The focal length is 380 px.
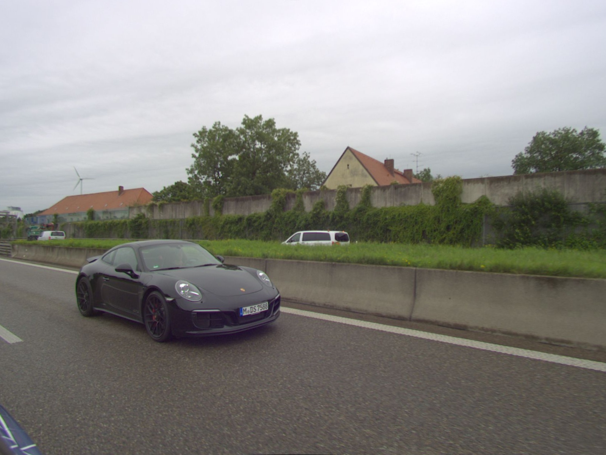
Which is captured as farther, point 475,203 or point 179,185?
point 179,185

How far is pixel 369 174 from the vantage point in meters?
43.0

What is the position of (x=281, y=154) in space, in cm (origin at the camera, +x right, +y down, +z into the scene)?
(-264, -873, 4678)

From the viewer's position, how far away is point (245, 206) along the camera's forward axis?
146ft

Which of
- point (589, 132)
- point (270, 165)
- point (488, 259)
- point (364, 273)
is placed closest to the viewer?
point (488, 259)

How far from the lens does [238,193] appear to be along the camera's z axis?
5182 centimetres

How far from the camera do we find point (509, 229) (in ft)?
91.5

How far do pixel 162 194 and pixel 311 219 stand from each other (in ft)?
134

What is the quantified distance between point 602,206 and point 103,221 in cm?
6890

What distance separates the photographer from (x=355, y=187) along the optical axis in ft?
144

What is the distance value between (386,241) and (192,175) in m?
47.9

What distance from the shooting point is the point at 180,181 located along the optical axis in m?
71.6

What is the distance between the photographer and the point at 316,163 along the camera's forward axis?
2770 inches

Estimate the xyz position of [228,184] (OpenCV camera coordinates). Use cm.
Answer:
(-966, -544, 4865)

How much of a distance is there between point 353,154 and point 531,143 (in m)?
44.5

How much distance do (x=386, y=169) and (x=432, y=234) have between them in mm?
23443

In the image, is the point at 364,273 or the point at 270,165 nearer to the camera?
the point at 364,273

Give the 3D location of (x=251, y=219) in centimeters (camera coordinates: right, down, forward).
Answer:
(-584, -87, 4246)

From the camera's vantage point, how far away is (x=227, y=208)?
46.3 meters

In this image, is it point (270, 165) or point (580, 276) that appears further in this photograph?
point (270, 165)

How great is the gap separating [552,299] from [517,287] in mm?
424

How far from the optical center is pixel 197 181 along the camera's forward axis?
179 ft

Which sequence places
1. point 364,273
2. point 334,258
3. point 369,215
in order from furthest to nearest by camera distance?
point 369,215 > point 334,258 > point 364,273
